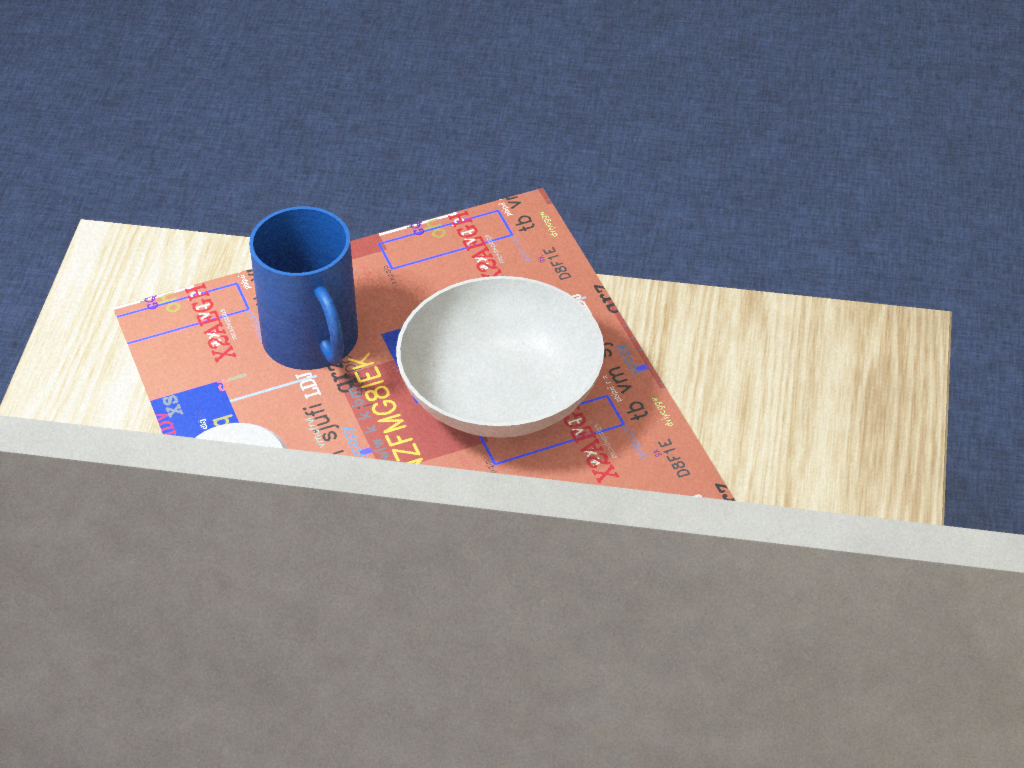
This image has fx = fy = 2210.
Depth comparison between the bowl at 500,355 and the spot at 334,209: which is farther? Tell me briefly.
The spot at 334,209 is deeper.
What depth does the camera see the mug at 305,302 at? Report lengths in meters. Tell me briefly.
Maybe 1.74 m.
How much distance separates the camera from the spot at 418,378? Report lengths in meters. Tell me briefly.
I'd say 1.75 m.
